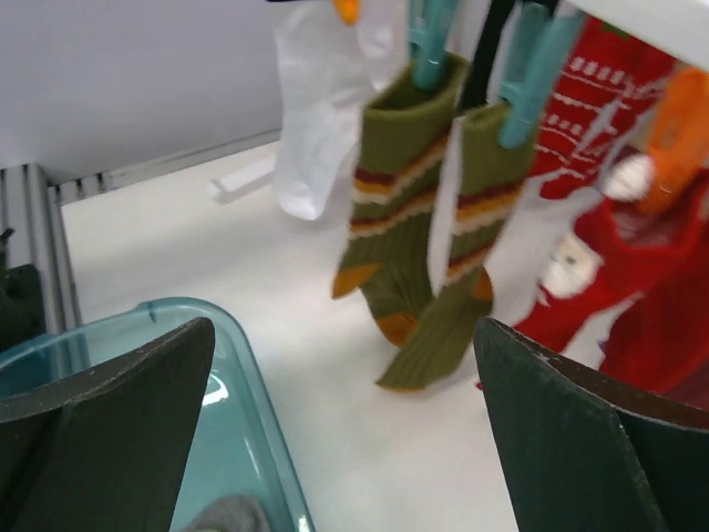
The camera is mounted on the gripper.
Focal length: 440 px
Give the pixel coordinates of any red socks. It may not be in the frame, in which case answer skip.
(620, 255)
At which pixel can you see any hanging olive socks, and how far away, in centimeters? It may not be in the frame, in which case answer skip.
(415, 166), 25.5 cm
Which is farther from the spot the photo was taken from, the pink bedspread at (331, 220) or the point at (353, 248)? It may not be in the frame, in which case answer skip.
skip
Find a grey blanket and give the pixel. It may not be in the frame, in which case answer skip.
skip
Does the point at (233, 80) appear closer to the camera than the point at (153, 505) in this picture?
no
